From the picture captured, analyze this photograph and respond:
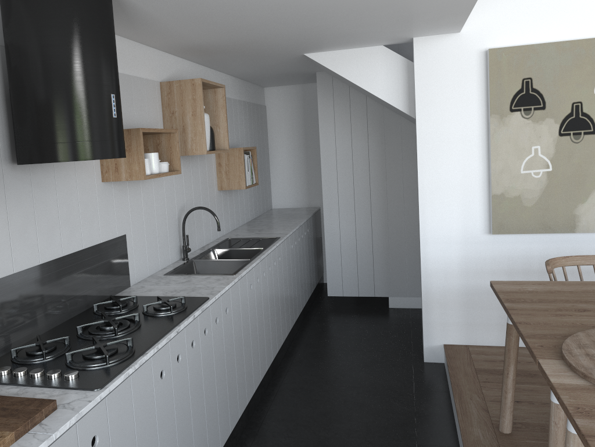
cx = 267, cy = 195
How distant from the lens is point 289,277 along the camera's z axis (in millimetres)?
4201

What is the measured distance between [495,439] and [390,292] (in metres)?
2.44

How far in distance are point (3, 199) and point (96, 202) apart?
622 mm

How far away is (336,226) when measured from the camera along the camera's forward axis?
4.99 meters

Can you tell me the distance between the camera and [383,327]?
14.5 ft

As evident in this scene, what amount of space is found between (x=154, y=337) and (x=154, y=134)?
133 centimetres

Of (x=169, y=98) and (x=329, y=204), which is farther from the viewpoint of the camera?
(x=329, y=204)

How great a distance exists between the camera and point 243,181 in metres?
4.22

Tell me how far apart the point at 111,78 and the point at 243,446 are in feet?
6.74

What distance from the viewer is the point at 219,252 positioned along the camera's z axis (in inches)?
151

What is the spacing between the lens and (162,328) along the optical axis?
7.04 feet

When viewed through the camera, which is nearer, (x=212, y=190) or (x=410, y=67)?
(x=410, y=67)

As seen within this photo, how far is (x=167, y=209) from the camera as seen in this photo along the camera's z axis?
11.1ft

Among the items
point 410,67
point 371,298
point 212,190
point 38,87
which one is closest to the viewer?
point 38,87

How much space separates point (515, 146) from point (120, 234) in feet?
8.32

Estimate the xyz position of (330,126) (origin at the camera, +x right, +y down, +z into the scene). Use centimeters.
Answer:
(59, -66, 490)

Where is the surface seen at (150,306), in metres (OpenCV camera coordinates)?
(-0.56, 0.52, 2.43)

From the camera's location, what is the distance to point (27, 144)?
190cm

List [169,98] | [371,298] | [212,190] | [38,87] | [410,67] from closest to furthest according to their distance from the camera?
[38,87]
[169,98]
[410,67]
[212,190]
[371,298]

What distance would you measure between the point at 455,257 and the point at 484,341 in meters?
0.62

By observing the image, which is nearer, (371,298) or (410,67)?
(410,67)

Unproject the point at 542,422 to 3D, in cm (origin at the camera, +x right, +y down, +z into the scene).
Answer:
(140, 115, 261)

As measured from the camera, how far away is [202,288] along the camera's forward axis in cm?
274
